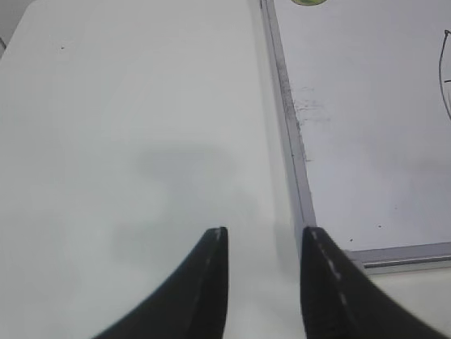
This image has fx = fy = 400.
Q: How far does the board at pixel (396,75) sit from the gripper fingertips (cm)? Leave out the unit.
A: 37.4
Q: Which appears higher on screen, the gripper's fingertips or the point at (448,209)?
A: the point at (448,209)
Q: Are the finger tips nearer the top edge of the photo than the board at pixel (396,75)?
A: no
